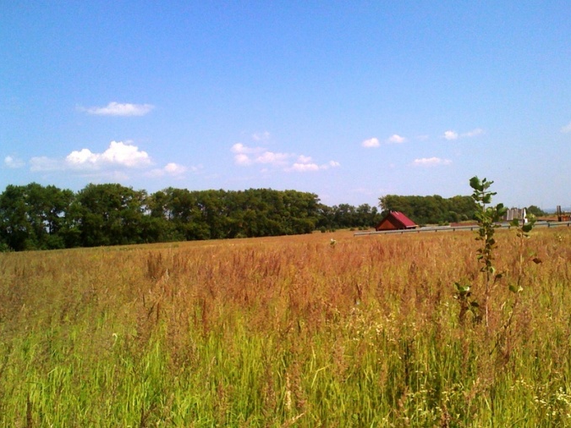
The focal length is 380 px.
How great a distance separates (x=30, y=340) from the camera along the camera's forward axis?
3114mm

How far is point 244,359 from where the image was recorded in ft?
8.72

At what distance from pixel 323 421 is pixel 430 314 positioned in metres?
1.39

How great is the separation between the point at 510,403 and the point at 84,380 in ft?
8.11

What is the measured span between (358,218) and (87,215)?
47.6 meters

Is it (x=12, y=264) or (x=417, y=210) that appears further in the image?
(x=417, y=210)

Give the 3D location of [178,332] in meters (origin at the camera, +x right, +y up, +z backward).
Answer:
(-0.69, -0.77, -2.50)

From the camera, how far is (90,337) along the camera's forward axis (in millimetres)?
2579

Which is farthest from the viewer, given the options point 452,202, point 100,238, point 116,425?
point 452,202

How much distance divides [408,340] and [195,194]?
216 feet

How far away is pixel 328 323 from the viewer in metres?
3.17

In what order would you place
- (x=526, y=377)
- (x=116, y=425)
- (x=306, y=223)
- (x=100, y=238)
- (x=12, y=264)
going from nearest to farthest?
(x=116, y=425), (x=526, y=377), (x=12, y=264), (x=100, y=238), (x=306, y=223)

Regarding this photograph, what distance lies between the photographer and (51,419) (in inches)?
80.7

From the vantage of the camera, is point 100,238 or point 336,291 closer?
point 336,291

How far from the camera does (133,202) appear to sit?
5368 centimetres

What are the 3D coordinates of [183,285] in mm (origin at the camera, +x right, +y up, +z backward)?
(-1116, -789, -4255)

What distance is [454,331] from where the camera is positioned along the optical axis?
2.75m

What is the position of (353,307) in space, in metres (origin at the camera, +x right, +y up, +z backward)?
(0.60, -0.82, -3.36)

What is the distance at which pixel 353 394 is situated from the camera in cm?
223

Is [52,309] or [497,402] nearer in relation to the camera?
[497,402]

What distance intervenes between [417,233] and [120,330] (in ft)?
98.0

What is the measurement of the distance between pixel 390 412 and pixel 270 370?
2.37ft

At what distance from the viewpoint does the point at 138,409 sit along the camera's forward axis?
7.11ft
